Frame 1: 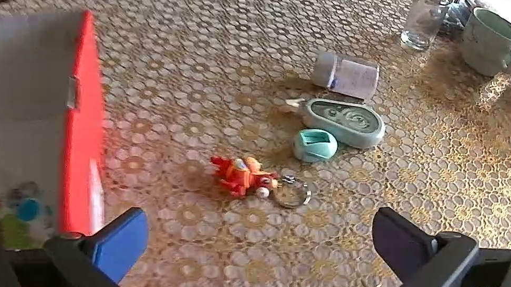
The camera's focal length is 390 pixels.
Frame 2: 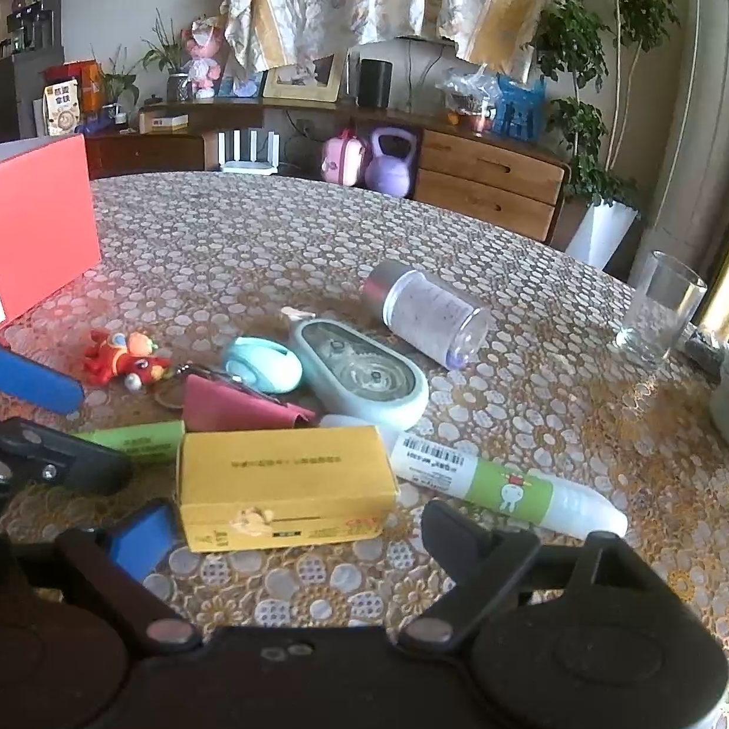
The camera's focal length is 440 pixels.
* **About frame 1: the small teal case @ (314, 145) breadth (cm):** 4
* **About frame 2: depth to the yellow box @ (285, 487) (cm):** 13
